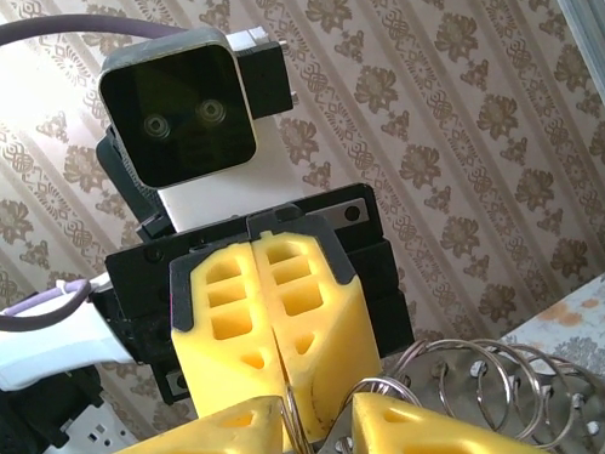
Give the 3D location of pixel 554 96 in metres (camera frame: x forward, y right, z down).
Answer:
(0.730, 0.394, -0.204)

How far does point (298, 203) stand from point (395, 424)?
11.4 cm

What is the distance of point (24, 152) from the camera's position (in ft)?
2.27

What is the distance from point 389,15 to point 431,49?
79 millimetres

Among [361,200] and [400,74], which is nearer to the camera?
[361,200]

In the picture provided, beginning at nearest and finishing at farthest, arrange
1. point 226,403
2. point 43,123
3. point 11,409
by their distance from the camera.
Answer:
point 226,403
point 11,409
point 43,123

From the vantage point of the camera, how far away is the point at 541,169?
752mm

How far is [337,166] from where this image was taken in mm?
730

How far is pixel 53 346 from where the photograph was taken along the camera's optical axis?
35.4cm

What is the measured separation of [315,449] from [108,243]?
694 millimetres

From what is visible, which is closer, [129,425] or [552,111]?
[552,111]

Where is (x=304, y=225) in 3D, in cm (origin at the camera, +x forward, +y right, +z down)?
(15.3, 0.1, -0.1)

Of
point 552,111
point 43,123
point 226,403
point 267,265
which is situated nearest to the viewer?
point 226,403

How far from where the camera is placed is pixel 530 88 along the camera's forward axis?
72.5 cm

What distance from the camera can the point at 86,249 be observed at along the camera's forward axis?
0.73m

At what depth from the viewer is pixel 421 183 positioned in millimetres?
744

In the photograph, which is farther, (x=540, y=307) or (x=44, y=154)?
(x=540, y=307)

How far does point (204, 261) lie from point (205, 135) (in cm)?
4.2

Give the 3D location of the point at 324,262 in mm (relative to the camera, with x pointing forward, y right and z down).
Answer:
(133, 6, 10)

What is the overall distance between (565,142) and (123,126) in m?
0.77

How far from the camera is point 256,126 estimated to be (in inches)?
6.59

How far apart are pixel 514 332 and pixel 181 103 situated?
28.13 inches

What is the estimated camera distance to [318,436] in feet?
0.33
